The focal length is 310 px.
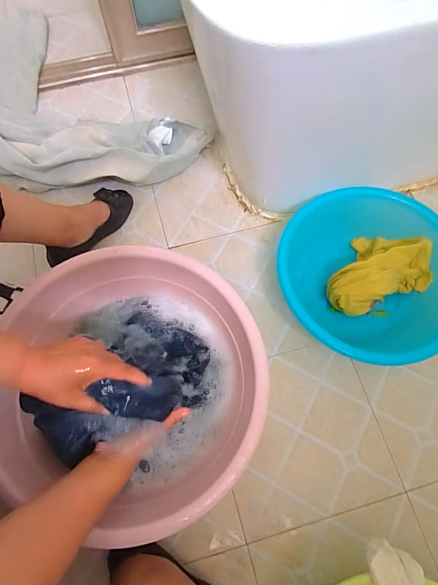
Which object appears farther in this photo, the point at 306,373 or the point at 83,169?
the point at 83,169

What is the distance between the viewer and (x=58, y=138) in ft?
2.33

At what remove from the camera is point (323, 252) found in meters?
0.71

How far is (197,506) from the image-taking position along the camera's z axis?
376 millimetres

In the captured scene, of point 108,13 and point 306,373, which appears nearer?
point 306,373

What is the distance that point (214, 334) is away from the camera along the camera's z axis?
56.8 centimetres

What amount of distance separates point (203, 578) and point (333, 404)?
37.9 centimetres

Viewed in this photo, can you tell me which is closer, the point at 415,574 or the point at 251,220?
the point at 415,574

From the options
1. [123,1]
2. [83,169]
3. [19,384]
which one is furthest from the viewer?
[123,1]

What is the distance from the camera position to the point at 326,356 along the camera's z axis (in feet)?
2.08

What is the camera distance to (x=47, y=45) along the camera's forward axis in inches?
37.09

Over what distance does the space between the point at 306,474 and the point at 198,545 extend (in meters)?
0.22

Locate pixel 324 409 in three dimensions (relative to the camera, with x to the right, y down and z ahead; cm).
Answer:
(20.6, 23.3, 59.5)

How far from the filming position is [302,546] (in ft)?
1.66

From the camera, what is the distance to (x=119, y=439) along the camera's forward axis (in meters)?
0.40

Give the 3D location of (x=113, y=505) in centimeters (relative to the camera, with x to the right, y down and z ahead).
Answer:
(-15.6, 31.5, 42.4)

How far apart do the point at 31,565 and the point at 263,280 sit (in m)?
0.59

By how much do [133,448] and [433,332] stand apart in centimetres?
53.7

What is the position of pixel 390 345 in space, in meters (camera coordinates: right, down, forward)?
(0.316, 0.102, 0.573)

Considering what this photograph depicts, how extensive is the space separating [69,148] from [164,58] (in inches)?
17.60

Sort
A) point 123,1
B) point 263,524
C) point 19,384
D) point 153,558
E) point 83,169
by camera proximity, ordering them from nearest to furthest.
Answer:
point 19,384 → point 153,558 → point 263,524 → point 83,169 → point 123,1

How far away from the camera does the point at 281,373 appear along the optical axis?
61.9cm

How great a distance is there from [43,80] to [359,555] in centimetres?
132.1
